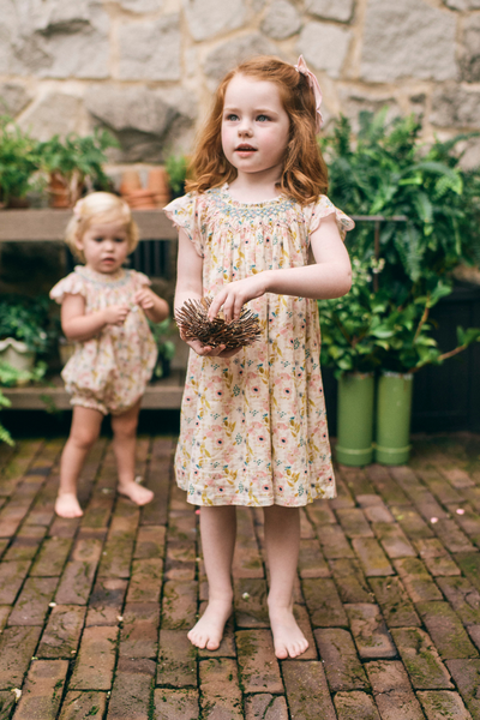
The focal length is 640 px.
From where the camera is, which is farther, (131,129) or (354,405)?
(131,129)

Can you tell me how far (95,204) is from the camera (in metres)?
2.74

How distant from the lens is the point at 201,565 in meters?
2.46

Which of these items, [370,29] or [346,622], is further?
[370,29]

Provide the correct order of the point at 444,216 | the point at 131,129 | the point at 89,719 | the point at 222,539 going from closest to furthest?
the point at 89,719 → the point at 222,539 → the point at 444,216 → the point at 131,129

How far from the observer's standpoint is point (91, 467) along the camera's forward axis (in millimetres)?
3398

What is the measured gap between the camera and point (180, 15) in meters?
3.86

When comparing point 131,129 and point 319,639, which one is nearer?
point 319,639

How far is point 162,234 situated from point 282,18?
161cm

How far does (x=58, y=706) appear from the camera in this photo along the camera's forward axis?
1742mm

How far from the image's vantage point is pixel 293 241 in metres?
1.81

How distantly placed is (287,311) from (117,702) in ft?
3.88

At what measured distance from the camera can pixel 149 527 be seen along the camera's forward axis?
9.08 feet

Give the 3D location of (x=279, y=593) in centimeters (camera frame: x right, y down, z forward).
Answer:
(12, 74, 204)

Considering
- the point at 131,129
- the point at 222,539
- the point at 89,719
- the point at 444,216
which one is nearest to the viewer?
the point at 89,719

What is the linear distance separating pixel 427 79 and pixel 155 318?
8.14ft

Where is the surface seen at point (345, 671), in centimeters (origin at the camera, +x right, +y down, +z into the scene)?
(31, 92, 189)

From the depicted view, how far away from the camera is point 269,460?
183cm

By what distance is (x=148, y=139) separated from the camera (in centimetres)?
403

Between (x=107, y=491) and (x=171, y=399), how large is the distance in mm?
749

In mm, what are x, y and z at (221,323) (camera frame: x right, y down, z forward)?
(-48, -95, 1664)

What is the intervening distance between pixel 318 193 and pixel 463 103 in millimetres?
2707

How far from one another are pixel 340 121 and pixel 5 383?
95.9 inches
